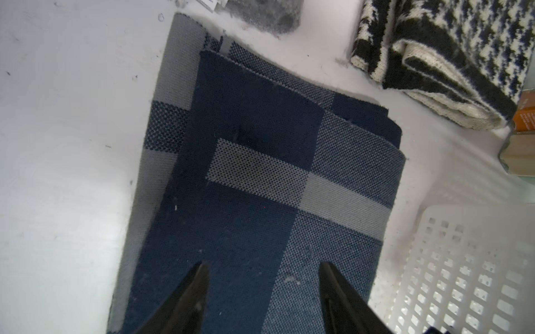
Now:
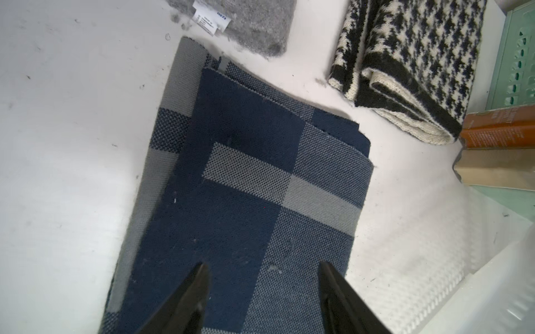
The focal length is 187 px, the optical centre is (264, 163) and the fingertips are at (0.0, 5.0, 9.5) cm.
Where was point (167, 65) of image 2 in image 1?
[160, 50]
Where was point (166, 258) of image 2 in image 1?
[169, 272]
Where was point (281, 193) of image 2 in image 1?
[297, 194]
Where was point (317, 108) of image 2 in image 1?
[338, 93]
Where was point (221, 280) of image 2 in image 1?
[232, 294]
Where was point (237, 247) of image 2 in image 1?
[248, 257]
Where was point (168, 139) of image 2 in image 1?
[164, 138]
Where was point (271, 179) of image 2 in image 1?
[286, 179]
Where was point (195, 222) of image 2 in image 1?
[199, 231]
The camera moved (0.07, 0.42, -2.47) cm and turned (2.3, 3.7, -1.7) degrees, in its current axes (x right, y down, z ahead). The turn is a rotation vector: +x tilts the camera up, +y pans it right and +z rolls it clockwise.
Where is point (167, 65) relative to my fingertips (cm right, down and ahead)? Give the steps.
In image 1: (160, 50)
Lens distortion: small
With the camera's turn undone = (160, 50) rotated by (-2.3, -3.7, 1.7) degrees = (150, 53)
Disparity in x = 150 - 167 = -17 px
Pixels from centre = 150 - 264 = -114 px
Depth = (focal length * move right - pixels from centre * move ahead) / disparity = (187 * 0.07 - (-114) * (-2.47)) / (-17) = (13.09 - 281.58) / (-17) = -268.49 / (-17) = 15.8 cm
Right of the camera ≈ -8.2 cm
Down from the camera ≈ -7.7 cm
From the fingertips = (right, down, depth) - fingertips = (-8.2, -7.7, 15.8) - (0.0, 5.0, 9.5) = (-8.2, -12.7, 6.3) cm
Would closing now pinch that exact spot? no
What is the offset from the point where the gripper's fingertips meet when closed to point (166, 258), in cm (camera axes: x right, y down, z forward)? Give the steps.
In image 1: (169, 272)
Lens distortion: small
With the camera's turn undone = (169, 272) rotated by (-2.3, -3.7, 1.7) degrees = (147, 283)
Disparity in y = 283 - 258 = 25 px
Pixels from centre = 283 - 163 = 120 px
Depth = (focal length * move down - pixels from centre * move ahead) / disparity = (187 * 0.42 - 120 * (-2.47)) / 25 = (78.54 - (-296.4)) / 25 = 374.94 / 25 = 15.0 cm
Right of the camera ≈ -7.9 cm
Down from the camera ≈ 7.2 cm
From the fingertips = (right, down, depth) - fingertips = (-7.9, 7.2, 15.0) - (0.0, 5.0, 9.5) = (-7.9, 2.2, 5.5) cm
Would closing now pinch that exact spot? no
